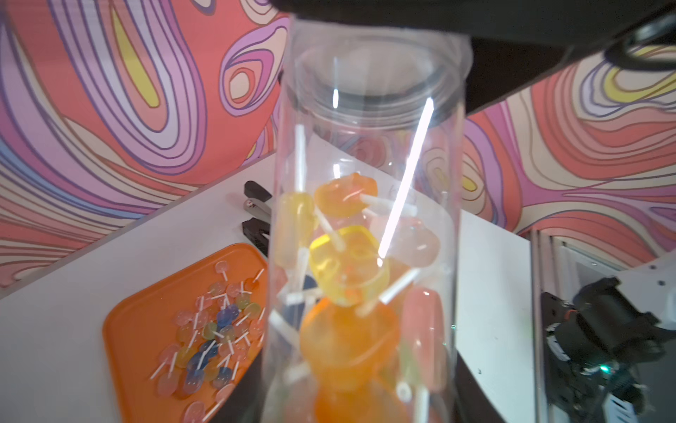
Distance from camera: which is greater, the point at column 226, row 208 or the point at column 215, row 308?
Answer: The point at column 226, row 208.
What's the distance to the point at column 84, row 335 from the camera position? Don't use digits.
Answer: Thirty-two centimetres.
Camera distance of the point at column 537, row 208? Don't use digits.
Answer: Sixty centimetres.
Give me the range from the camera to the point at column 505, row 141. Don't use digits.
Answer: Fifty-seven centimetres.
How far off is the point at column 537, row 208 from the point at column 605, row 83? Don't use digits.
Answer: Twenty-seven centimetres.
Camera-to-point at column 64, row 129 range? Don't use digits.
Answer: Thirty-six centimetres.
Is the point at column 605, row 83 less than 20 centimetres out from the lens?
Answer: Nope.
